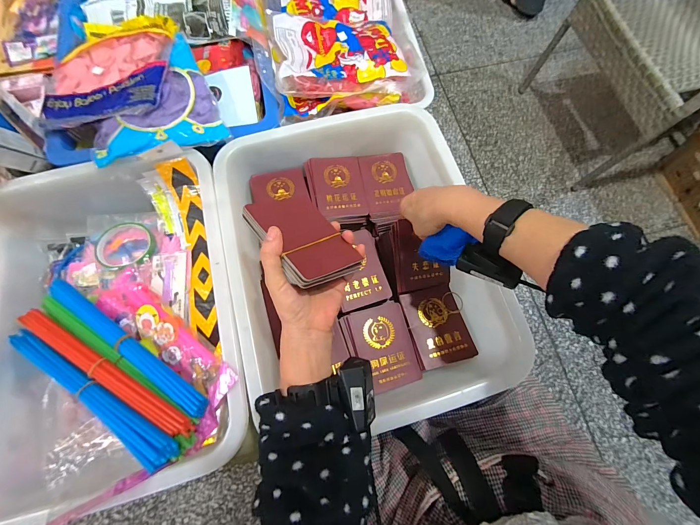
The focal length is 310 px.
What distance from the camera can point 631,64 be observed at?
903 millimetres

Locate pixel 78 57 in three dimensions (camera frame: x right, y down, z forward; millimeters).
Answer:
(-447, -338, 507)

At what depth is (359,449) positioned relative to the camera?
0.307 m

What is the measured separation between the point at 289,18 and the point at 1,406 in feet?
2.364

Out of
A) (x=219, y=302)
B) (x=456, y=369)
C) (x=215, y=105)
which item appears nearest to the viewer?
(x=219, y=302)

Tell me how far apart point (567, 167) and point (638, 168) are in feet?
0.910

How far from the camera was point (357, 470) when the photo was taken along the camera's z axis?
30.1 cm

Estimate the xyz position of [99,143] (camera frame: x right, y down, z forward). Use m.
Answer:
(-0.378, -0.179, 0.466)

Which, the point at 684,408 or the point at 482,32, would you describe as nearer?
the point at 684,408

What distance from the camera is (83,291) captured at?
494 mm

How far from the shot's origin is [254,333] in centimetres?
39.8

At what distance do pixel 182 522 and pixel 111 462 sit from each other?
73.3 centimetres

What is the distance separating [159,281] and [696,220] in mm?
1736

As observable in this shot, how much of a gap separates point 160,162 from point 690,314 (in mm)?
603

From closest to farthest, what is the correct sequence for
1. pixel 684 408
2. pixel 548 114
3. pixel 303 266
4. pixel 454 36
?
1. pixel 684 408
2. pixel 303 266
3. pixel 548 114
4. pixel 454 36

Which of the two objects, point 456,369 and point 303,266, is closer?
point 303,266

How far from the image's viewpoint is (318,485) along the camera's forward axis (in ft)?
0.925

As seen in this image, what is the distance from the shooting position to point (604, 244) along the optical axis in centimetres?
24.3

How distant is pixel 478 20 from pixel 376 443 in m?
1.819

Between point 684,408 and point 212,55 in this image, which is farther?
point 212,55

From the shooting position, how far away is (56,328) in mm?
438

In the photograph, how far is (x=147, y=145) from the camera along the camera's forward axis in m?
0.447

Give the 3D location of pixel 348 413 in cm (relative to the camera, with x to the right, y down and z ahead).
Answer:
(-0.2, 15.4, 31.2)
